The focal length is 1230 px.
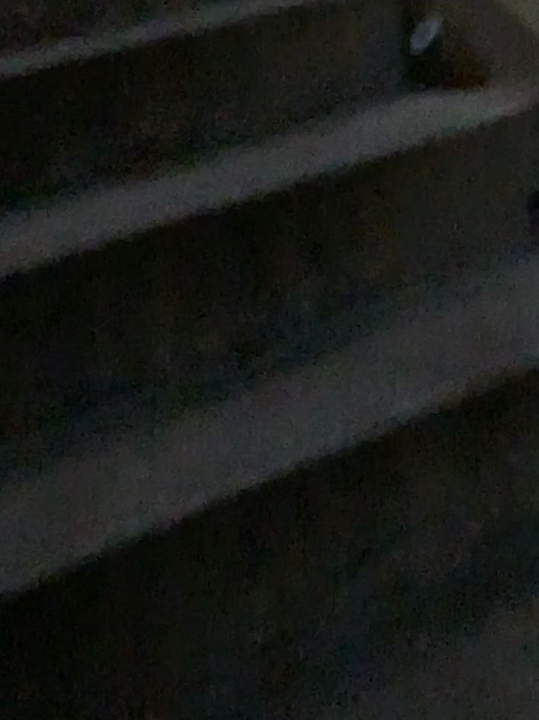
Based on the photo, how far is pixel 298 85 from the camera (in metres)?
1.78

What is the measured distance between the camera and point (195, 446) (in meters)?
1.20

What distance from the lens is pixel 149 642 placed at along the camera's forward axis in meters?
1.13

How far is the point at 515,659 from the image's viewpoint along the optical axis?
110 centimetres

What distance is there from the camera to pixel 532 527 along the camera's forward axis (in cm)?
127

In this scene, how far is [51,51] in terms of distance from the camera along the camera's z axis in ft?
5.35

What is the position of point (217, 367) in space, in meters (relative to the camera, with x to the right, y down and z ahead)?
(-0.06, 0.01, 1.41)

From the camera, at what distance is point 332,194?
1.49m

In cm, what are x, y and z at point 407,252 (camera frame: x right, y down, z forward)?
(18, -14, 155)

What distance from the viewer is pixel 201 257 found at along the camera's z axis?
143 centimetres

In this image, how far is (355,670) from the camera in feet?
3.71
